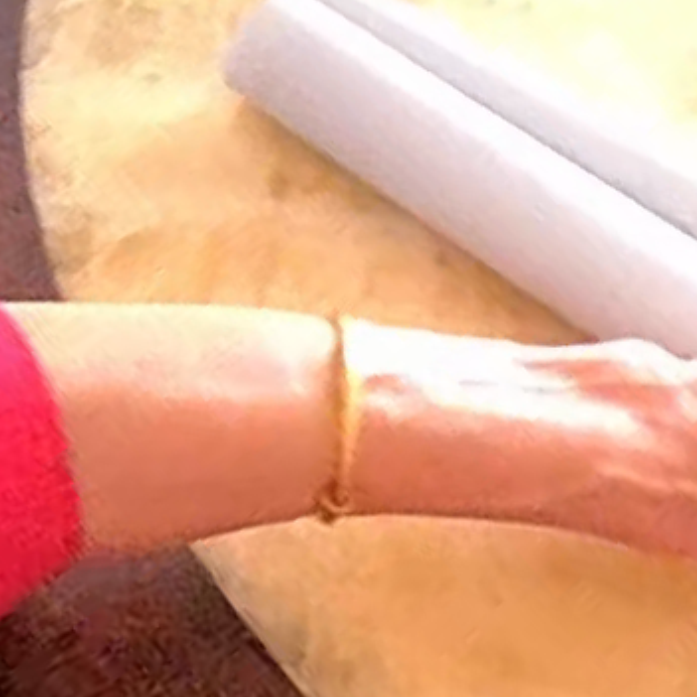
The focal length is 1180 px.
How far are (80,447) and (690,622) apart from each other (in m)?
0.185

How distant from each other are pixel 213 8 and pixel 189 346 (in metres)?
0.278

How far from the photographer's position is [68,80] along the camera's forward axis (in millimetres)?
485

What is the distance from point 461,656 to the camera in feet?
1.112

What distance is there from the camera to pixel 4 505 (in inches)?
10.05

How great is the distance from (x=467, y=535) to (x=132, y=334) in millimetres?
130

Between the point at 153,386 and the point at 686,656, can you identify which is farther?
the point at 686,656

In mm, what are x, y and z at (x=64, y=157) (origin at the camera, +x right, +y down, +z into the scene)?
(-108, -73, 453)

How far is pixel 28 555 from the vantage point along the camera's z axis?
0.258 m

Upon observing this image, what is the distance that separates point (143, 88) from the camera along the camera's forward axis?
0.483 meters

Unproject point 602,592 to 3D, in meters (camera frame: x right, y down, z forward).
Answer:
(0.075, 0.071, 0.349)

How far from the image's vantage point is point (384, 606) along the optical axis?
0.346 meters

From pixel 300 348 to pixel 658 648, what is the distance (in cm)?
13.9

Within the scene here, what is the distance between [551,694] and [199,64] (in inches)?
11.52

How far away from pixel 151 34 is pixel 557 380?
0.901 feet

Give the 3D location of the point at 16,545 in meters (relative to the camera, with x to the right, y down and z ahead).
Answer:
(-0.068, 0.040, 0.256)

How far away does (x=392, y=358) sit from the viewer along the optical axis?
0.300 metres

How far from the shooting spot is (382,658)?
33.8 centimetres

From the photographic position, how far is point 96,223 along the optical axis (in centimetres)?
43.2
